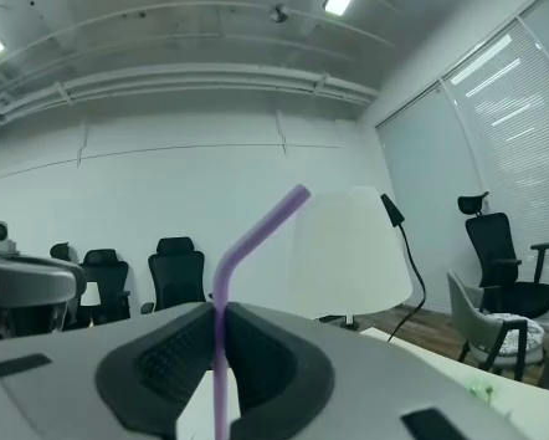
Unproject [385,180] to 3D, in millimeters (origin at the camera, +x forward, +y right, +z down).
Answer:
(2513, 1552, -518)

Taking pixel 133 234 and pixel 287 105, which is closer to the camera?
pixel 133 234

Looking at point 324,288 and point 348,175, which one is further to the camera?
point 348,175

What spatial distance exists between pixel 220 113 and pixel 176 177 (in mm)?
999

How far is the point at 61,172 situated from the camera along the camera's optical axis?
4.090ft

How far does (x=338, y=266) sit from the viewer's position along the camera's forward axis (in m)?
0.25

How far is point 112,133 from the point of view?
1.54 meters

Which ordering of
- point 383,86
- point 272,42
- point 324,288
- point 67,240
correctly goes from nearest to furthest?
point 324,288 → point 67,240 → point 272,42 → point 383,86

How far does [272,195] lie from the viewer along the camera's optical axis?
6.887 feet

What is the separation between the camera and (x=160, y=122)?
1.77 meters

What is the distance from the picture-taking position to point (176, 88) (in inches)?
60.78

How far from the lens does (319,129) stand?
253.0 centimetres

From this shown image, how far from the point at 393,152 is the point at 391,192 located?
519 mm

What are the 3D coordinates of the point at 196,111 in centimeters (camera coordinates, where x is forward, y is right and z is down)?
(195.8, -89.7, -135.1)

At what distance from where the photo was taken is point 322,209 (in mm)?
287

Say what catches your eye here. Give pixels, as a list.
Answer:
- purple straw (221,379)

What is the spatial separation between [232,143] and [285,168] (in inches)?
26.75

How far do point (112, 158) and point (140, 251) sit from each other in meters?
1.13
